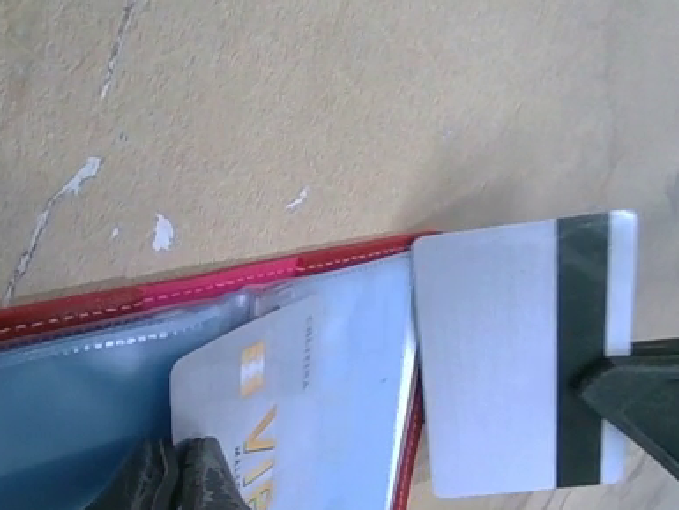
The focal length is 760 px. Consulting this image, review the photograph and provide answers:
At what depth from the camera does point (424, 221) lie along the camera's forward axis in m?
0.21

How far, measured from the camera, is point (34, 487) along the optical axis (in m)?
0.13

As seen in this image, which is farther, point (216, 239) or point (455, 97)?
point (455, 97)

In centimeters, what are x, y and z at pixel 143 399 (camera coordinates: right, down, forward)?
(-3.9, 2.9, 14.6)

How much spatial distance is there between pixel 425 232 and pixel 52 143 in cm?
11.5

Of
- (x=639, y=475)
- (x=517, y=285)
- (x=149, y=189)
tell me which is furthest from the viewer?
(x=639, y=475)

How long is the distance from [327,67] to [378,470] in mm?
114

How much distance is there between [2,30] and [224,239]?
0.201ft

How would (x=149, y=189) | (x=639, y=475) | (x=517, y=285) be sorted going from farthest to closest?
(x=639, y=475)
(x=517, y=285)
(x=149, y=189)

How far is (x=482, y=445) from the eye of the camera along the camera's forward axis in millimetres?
221

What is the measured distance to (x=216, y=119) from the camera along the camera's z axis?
14.8 cm

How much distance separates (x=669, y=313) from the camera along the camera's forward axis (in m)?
0.39

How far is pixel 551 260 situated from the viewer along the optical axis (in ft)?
0.66

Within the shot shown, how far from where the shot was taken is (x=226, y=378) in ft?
0.53

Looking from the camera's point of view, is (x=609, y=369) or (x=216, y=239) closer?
(x=216, y=239)

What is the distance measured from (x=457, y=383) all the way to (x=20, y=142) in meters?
0.14

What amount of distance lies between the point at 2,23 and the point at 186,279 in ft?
0.19

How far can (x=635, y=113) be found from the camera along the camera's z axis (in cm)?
29.1

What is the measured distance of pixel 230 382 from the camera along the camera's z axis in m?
0.16

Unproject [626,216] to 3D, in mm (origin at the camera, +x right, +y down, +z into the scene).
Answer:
(69, -9, 199)

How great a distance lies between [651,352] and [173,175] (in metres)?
0.14

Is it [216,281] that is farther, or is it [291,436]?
[291,436]

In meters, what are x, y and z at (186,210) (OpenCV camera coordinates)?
(-0.030, -0.009, 0.148)
